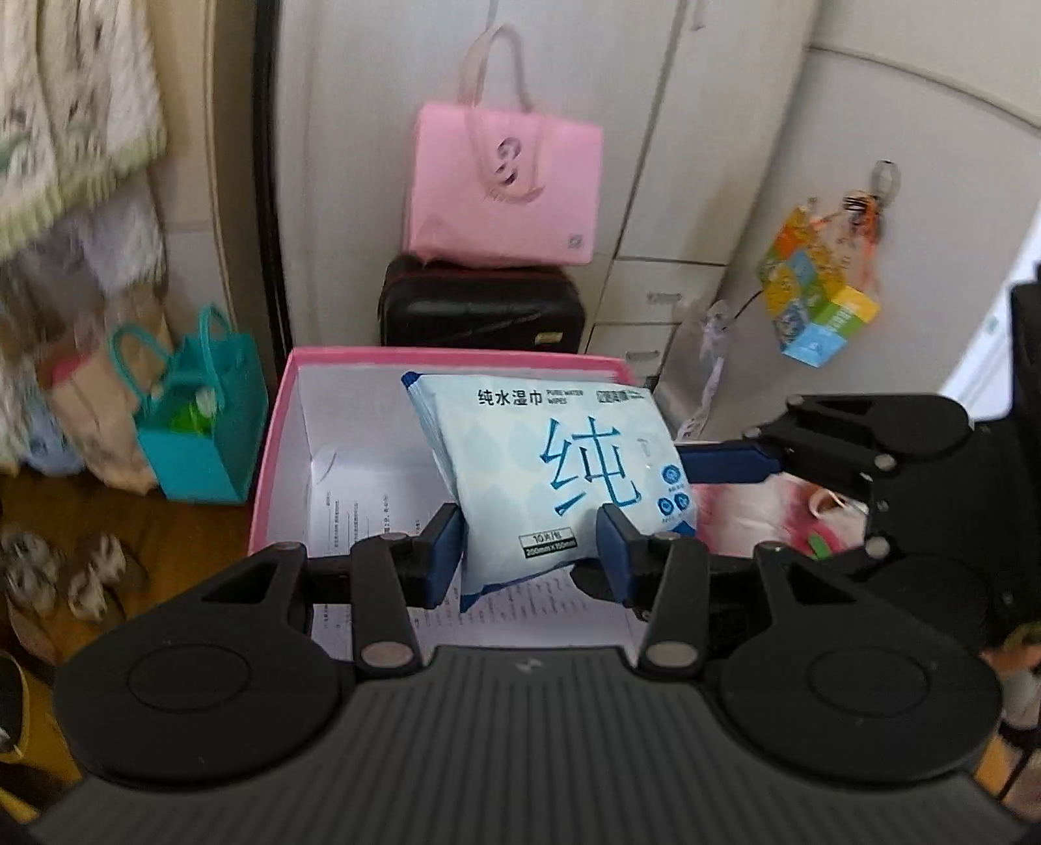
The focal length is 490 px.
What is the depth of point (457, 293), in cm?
78.2
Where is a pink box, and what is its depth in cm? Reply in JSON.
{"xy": [341, 403], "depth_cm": 27.9}
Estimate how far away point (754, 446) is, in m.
0.18
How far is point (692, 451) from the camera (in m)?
0.20
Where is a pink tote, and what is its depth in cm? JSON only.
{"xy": [504, 186], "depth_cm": 74.1}
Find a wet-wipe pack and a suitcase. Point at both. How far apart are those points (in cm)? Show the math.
Wet-wipe pack: at (529, 455), depth ~ 16.3 cm
Suitcase: at (439, 303), depth ~ 76.5 cm
Offset across the image ~ 22.6 cm
Depth offset = 76.5 - 16.3 = 60.2 cm
Straight-line distance = sqrt(offset across the image**2 + depth offset**2) = sqrt(22.6**2 + 60.2**2) = 64.3 cm
